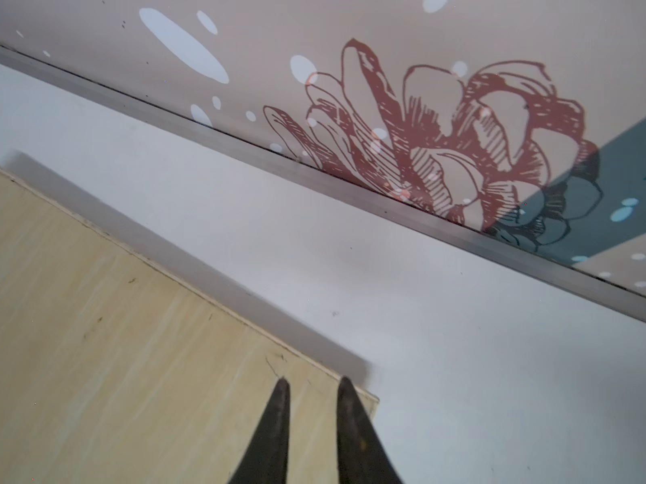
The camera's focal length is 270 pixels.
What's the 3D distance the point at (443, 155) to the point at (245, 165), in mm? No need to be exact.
Roughly 155 mm in a straight line.

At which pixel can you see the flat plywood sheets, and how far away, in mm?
(93, 334), 163 mm

